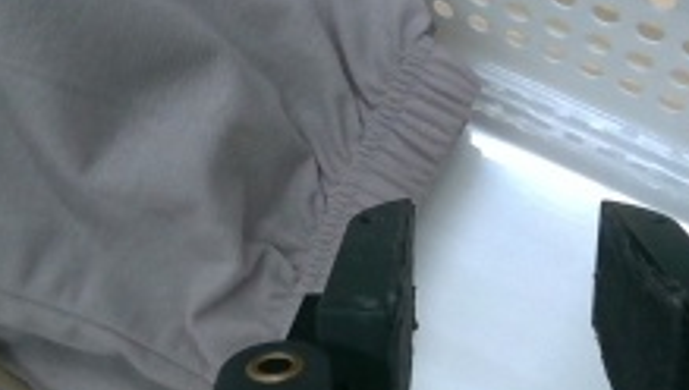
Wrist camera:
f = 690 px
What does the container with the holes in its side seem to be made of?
White plastic

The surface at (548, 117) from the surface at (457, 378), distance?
102 mm.

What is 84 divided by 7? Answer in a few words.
12

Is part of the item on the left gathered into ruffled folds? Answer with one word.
Yes

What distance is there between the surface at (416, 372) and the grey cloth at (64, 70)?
144 mm.

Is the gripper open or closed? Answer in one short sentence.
The gripper is open.

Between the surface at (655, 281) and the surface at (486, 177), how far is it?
176 mm.

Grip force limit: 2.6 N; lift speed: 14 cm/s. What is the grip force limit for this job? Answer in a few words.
2.6 N

